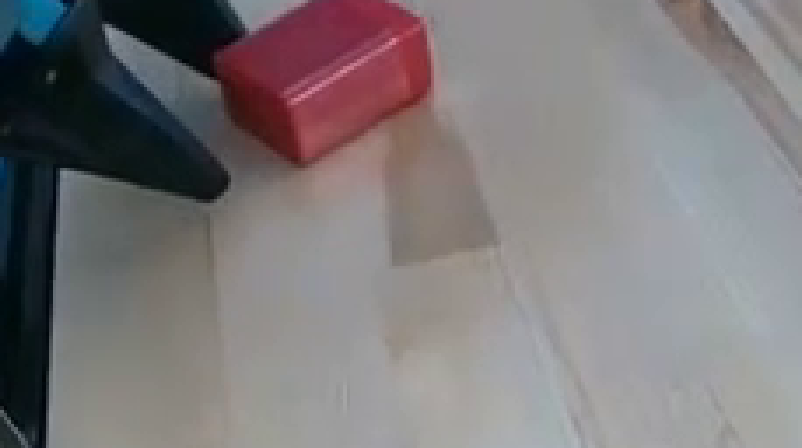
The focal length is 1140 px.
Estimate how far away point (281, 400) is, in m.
0.299
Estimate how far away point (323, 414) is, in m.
0.293
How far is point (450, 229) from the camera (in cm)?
33.1
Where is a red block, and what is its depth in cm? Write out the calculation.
Pixel: (334, 68)
Edge pixels: (238, 122), (418, 20)
Size in pixels = √((418 - 238)² + (122 - 20)²) = 207 px
Actual size ≈ 6.6 cm
Depth = focal length · actual size / size in pixels = 1140 · 6.6 / 207 = 36.3 cm
